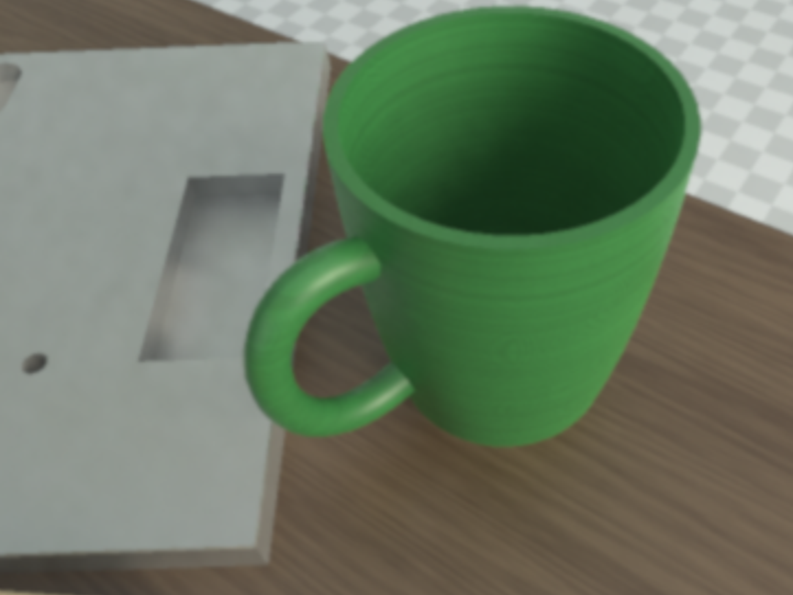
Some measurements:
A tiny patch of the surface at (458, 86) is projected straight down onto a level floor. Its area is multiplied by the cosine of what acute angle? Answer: around 89°
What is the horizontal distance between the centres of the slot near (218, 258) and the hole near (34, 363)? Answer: around 6.1 centimeters
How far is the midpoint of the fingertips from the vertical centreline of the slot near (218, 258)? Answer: around 15.2 centimeters
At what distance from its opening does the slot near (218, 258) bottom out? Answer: around 0.9 centimeters
